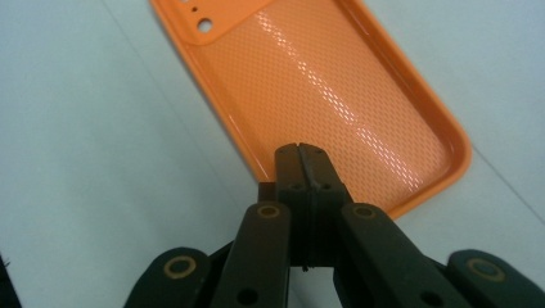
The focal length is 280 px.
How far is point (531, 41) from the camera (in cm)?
11.4
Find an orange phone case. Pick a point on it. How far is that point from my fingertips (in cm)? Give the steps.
Where the fingertips would meet: pixel (294, 170), depth ≈ 11.2 cm
Orange phone case: pixel (307, 77), depth ≈ 12.4 cm
Ahead = object depth - fingertip depth = 12.4 - 11.2 = 1.2 cm
Right of the fingertips ≈ 0.7 cm
Down from the fingertips ≈ -4.0 cm
Distance = sqrt(ahead^2 + right^2 + down^2) = sqrt(1.2^2 + 0.7^2 + (-4.0)^2) = 4.2 cm
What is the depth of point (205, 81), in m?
0.129
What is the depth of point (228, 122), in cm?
12.5
